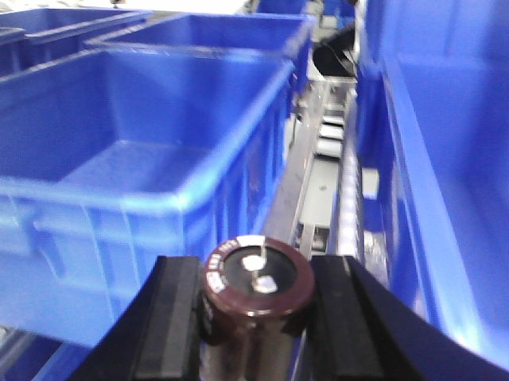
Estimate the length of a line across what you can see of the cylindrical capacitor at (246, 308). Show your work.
Real size ≈ 2.4 cm
Edges: (204, 307), (308, 310)
Size in pixels = √((308 - 204)² + (310 - 307)²) = 104 px
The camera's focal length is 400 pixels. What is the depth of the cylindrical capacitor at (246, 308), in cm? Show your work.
Depth = focal length × real size / size in pixels = 400 × 2.4 / 104 = 9.2 cm
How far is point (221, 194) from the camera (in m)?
0.29
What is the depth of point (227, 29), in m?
0.99
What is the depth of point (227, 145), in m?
0.30
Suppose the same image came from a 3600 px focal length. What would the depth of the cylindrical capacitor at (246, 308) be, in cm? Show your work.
Depth = focal length × real size / size in pixels = 3600 × 2.4 / 104 = 83.1 cm
